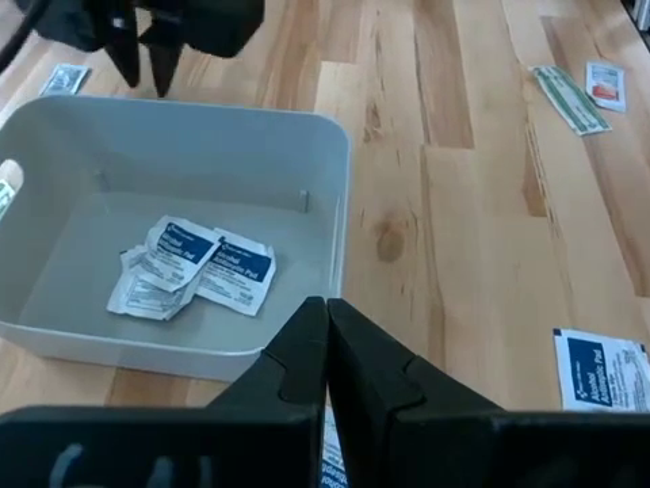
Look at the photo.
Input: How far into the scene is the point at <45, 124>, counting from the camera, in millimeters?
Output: The depth is 251 mm.
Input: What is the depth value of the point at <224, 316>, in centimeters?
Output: Its depth is about 26.0 cm.
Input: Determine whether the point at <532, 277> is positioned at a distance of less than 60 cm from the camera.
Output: yes
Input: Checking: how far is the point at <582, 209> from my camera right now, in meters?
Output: The camera is 0.331 m from the point at <582, 209>.
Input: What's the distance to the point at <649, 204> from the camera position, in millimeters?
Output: The point at <649, 204> sits about 338 mm away.
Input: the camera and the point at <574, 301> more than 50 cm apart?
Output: no
